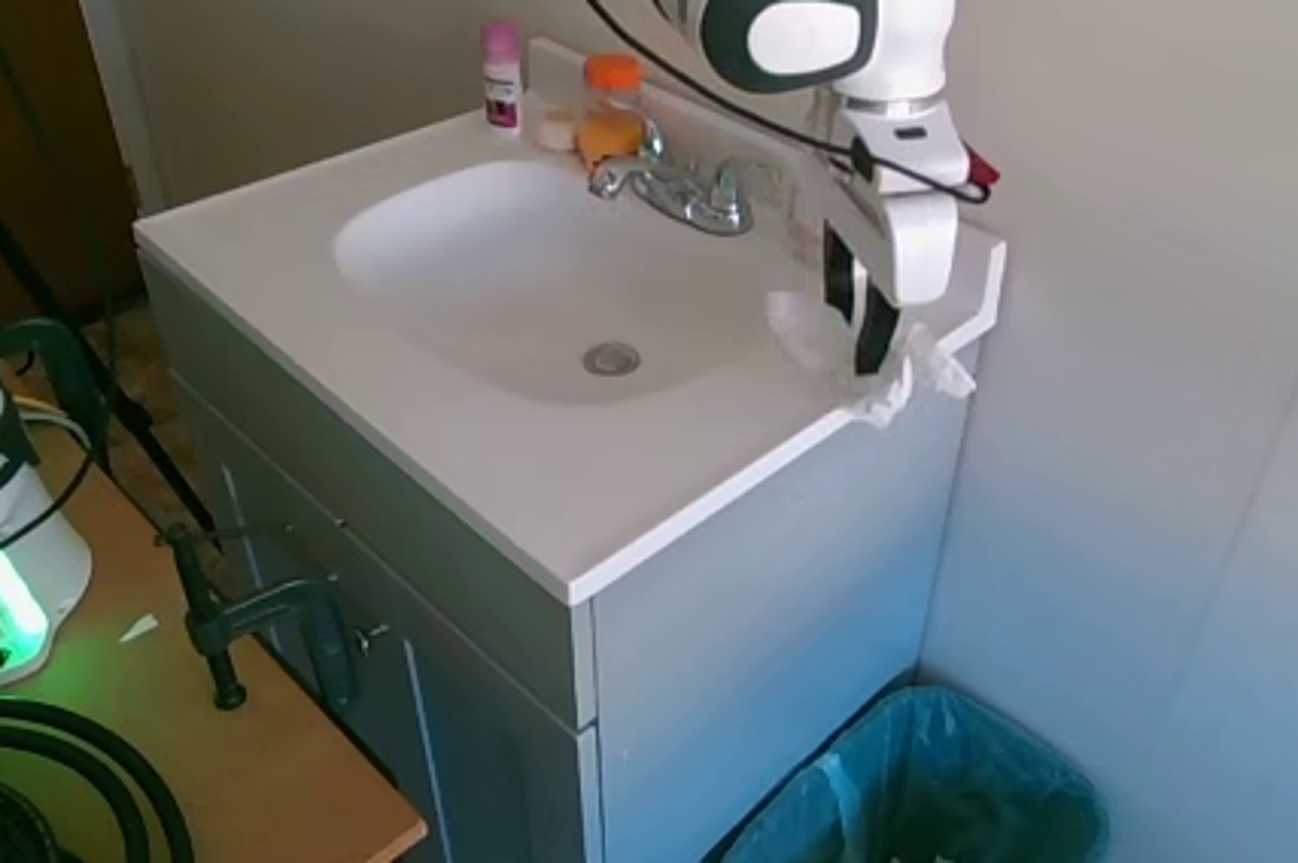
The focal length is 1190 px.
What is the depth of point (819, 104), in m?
0.794
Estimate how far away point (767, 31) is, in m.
0.700
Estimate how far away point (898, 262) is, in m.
0.765
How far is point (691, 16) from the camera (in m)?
0.722
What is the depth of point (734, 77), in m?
0.722
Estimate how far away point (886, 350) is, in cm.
87.6
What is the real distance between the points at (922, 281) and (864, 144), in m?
0.096
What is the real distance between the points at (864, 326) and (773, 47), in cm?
23.5
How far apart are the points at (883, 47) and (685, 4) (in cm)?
12.5
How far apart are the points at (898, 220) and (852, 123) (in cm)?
7.1
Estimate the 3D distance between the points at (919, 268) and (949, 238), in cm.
2.7
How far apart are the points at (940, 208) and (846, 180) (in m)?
0.105
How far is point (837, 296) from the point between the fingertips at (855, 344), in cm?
4.1
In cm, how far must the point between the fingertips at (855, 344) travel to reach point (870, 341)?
5.5
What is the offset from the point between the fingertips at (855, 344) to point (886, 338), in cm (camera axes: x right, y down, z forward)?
1.7, -0.4, -5.3
